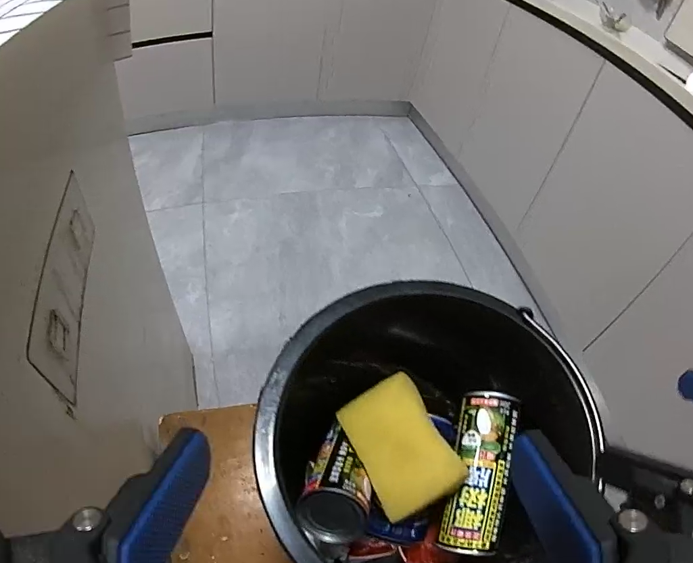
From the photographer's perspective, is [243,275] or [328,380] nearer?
[328,380]

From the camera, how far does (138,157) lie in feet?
4.741

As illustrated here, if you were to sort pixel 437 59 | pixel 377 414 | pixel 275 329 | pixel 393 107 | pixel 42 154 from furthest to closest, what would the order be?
1. pixel 393 107
2. pixel 437 59
3. pixel 275 329
4. pixel 377 414
5. pixel 42 154

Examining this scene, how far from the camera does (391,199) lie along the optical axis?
143.8 cm

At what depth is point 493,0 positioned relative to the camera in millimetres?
1056

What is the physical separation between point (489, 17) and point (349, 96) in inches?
29.30

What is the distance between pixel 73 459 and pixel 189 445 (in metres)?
0.197

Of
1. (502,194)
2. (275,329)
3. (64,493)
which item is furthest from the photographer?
(502,194)

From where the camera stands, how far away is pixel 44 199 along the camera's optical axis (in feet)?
0.763

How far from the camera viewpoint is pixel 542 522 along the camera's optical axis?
0.258 feet

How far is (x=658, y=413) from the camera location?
0.751 metres

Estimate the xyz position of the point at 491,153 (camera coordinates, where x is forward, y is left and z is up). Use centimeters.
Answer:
(129.0, -48.3, 43.9)

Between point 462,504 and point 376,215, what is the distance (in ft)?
3.835

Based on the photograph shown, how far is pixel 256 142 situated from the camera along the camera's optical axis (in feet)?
5.103

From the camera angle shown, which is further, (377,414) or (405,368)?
(405,368)

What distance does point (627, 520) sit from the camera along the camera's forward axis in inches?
2.41

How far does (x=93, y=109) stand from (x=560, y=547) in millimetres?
471

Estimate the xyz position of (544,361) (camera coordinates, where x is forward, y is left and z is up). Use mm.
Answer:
(287, -152, -59)

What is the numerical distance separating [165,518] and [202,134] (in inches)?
67.66

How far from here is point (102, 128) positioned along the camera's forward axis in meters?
0.379

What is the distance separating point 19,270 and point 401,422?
28.6cm

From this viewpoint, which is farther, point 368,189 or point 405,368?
point 368,189

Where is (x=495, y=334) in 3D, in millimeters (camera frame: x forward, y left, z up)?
(313, -119, -41)
